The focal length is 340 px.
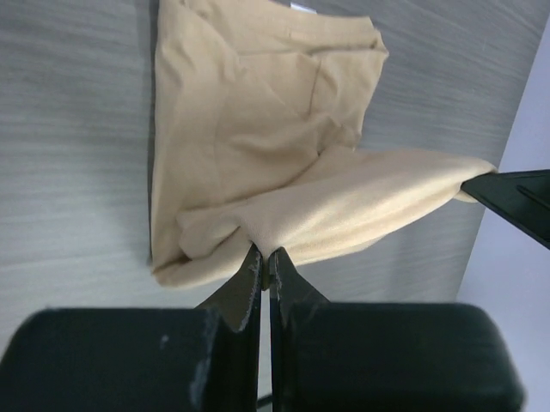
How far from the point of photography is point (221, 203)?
0.978 ft

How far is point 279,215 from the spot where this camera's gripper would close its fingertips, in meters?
0.016

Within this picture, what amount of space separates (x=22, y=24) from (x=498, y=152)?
0.689m

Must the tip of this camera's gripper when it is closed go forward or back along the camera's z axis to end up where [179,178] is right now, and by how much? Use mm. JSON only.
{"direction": "forward", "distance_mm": 128}

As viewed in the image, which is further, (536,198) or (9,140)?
(536,198)

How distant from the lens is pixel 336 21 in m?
0.324

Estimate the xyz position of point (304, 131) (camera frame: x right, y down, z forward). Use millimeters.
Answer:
(29, -77, 340)

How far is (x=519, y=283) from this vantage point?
65.8cm

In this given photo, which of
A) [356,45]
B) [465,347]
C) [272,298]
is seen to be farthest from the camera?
[356,45]

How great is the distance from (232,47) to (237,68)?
1.6 centimetres

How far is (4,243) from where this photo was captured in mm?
230

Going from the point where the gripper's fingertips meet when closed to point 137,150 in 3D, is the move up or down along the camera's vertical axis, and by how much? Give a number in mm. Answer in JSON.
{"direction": "up", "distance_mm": 63}

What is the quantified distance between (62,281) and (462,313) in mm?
294

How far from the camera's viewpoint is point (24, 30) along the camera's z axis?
20.3 cm

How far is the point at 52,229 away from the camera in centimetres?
24.4

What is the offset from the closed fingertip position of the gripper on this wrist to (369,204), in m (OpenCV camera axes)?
(0.054, -0.020, 0.036)

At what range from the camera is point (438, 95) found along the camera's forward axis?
0.451m

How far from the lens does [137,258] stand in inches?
11.30

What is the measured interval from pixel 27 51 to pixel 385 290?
51.2cm

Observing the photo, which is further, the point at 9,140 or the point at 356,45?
the point at 356,45

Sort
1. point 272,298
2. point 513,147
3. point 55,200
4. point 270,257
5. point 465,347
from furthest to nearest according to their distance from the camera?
point 513,147
point 55,200
point 270,257
point 272,298
point 465,347

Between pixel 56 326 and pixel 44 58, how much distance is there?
244 mm

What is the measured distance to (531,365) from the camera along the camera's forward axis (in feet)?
2.144

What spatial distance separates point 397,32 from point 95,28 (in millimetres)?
308

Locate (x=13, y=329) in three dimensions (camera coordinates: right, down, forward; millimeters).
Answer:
(-197, 91, 250)

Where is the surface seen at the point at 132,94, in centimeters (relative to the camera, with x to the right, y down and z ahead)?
(-10.5, -8.3, 24.7)

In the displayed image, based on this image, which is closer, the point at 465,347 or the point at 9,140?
the point at 465,347
